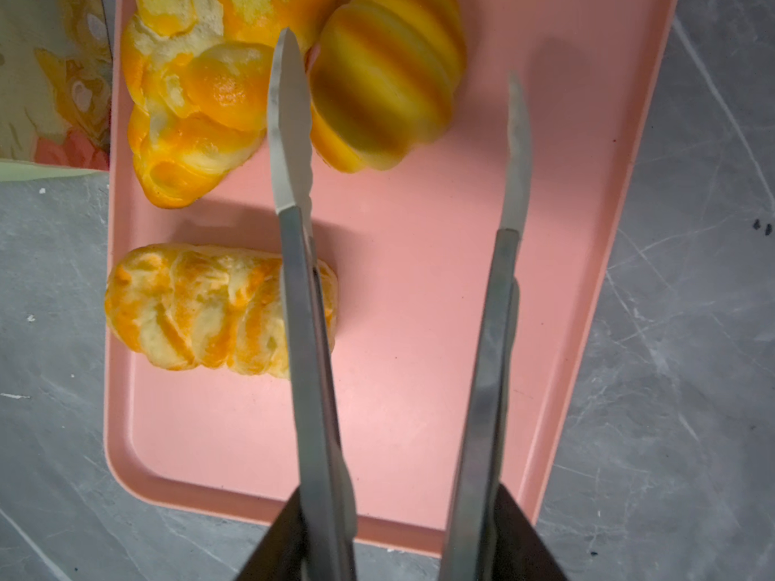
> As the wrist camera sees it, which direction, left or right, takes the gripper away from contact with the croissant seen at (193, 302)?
Right.
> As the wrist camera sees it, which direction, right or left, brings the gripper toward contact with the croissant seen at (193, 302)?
Left.
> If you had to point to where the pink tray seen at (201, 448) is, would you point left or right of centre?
Left.
